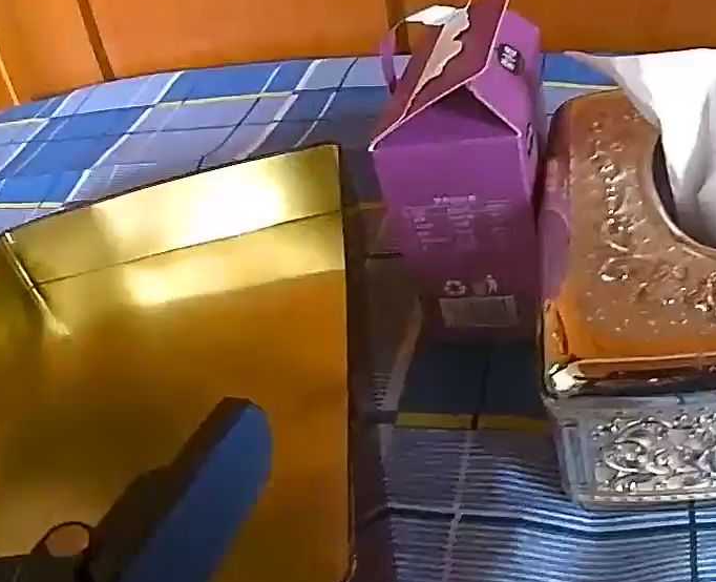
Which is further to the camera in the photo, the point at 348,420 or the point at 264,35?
the point at 264,35

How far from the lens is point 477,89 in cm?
21.9

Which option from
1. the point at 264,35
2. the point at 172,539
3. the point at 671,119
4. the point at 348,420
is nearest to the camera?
the point at 172,539

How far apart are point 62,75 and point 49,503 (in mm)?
636

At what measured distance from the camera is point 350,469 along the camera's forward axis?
0.217 m

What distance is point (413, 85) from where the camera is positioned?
248 mm

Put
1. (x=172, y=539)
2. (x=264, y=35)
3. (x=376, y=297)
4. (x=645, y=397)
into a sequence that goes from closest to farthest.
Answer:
(x=172, y=539) → (x=645, y=397) → (x=376, y=297) → (x=264, y=35)

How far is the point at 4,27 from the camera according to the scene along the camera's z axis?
74.2 centimetres

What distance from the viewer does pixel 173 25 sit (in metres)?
0.654

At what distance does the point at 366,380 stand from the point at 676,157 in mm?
164

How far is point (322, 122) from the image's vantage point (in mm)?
511

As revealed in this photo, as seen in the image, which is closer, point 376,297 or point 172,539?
point 172,539

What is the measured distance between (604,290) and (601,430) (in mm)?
44

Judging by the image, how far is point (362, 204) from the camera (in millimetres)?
416

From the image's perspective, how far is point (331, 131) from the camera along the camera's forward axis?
0.496 m

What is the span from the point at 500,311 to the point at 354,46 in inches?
16.10

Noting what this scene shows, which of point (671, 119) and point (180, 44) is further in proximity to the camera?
point (180, 44)

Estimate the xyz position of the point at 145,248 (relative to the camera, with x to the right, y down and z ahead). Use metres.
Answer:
(-0.150, -0.025, 0.435)

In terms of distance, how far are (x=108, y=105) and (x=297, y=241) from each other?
1.292 ft

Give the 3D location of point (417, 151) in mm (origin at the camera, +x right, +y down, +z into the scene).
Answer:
(22, -52, 238)

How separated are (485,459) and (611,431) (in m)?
0.088

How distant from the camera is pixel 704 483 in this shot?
0.193m

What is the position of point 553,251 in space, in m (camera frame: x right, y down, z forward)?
(0.067, -0.013, 0.216)
